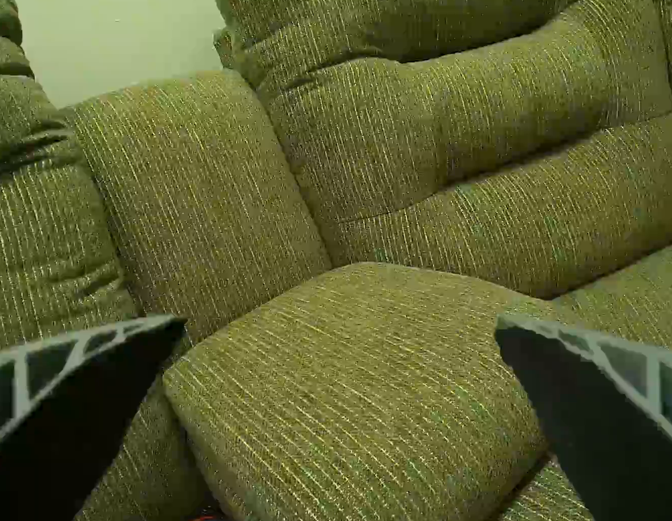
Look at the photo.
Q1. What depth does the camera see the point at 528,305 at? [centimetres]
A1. It's about 44.9 cm away.

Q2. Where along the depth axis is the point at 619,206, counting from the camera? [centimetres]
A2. 72.4 cm from the camera.

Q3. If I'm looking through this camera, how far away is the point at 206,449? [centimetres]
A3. Close to 43.6 cm.

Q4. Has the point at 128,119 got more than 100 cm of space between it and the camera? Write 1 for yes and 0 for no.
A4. 0

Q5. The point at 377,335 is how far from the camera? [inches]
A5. 17.8 in or so.

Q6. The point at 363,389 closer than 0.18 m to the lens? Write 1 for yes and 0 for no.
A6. 0

